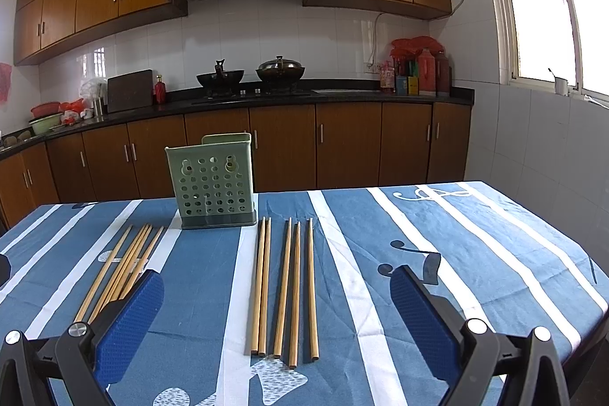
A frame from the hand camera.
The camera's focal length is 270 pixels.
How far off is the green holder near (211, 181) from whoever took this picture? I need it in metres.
Roughly 0.429 metres.
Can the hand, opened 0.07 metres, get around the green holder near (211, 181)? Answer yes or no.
No.
